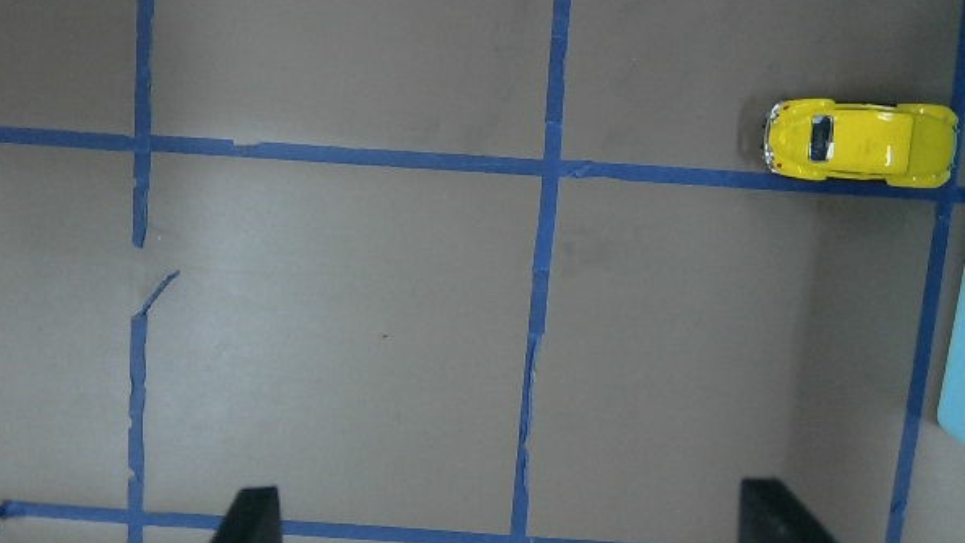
* **the yellow beetle car left-right offset from the jaws (meters; use signs: + is right):** 0.193
* **TCP to the yellow beetle car along tool axis (meters):** 0.265
* **Up/down (gripper camera) from the gripper's centerline to the yellow beetle car:** up
